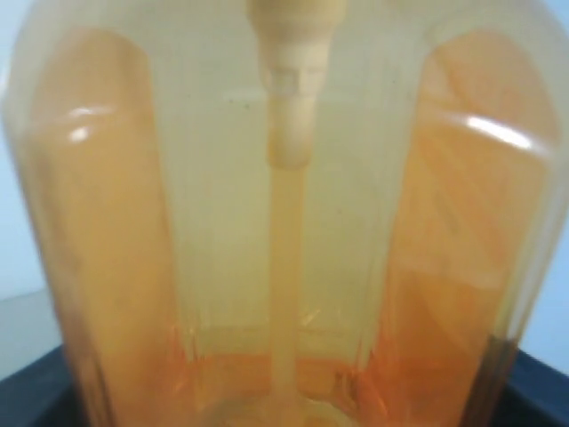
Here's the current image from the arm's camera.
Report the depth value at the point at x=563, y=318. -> 0.423 metres
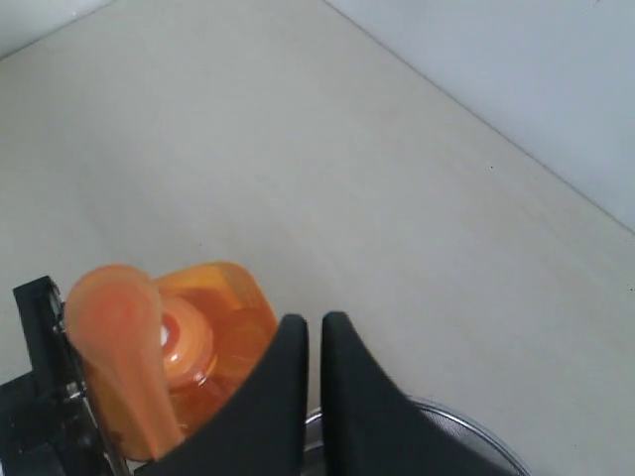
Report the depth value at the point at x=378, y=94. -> 0.553 metres
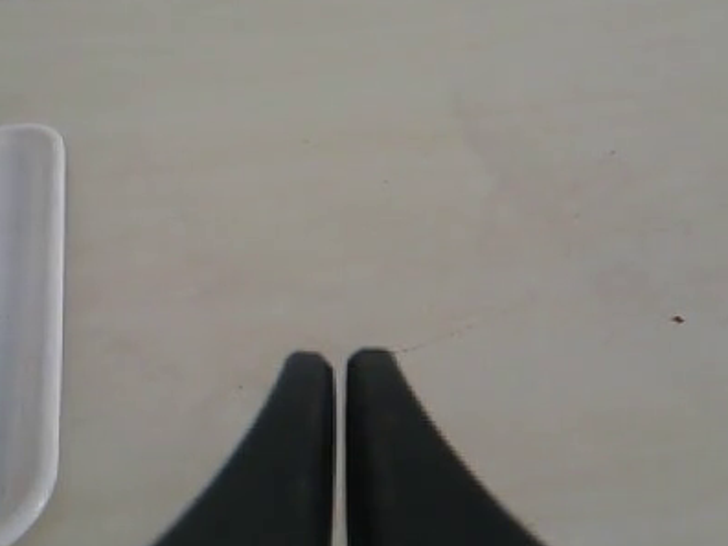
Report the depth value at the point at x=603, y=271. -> 0.381 metres
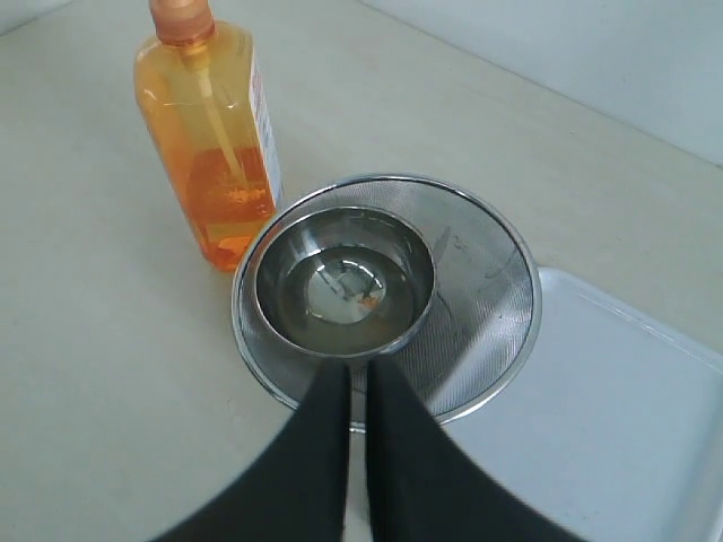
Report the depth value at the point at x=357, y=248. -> 0.454 metres
